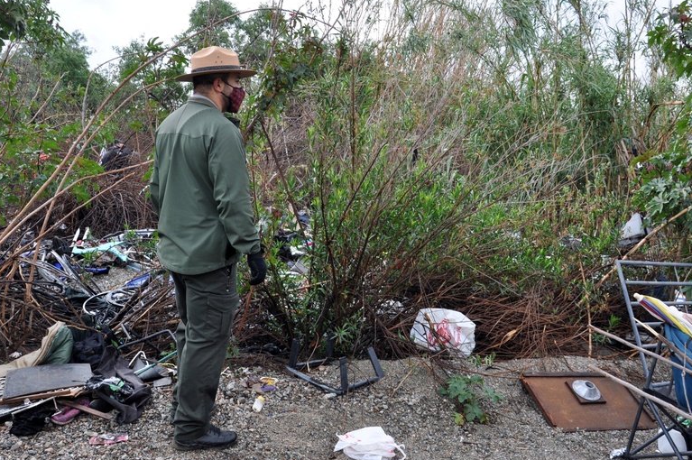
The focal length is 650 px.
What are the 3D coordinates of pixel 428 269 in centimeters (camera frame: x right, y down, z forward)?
(64, 31, 510)

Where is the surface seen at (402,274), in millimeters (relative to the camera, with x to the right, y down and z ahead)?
(422, 330, 4853)

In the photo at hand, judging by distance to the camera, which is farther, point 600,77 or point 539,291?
point 600,77

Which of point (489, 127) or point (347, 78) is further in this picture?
point (489, 127)

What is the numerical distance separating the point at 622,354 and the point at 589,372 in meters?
0.65

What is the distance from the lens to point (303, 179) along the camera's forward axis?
16.0 ft

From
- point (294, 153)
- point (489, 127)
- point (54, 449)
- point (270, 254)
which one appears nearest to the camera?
point (54, 449)

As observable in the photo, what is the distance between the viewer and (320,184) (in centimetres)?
443

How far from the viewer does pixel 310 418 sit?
400 cm

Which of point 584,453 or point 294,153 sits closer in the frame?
point 584,453

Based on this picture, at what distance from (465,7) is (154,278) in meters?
5.36

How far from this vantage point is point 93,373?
429 centimetres

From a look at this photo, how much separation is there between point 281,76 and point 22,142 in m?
2.18

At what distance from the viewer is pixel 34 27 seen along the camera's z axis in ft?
17.2

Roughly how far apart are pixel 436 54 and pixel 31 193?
401 cm

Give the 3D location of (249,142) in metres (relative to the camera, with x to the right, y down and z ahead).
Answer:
(-0.67, -0.61, 4.57)

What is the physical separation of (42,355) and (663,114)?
691cm

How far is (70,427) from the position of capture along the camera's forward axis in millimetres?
3749

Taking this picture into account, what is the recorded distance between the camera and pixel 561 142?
23.9 feet

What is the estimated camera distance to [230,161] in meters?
3.31

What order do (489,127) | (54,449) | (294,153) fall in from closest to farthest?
1. (54,449)
2. (294,153)
3. (489,127)

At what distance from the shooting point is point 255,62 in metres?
5.04

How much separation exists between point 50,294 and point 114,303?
49 cm
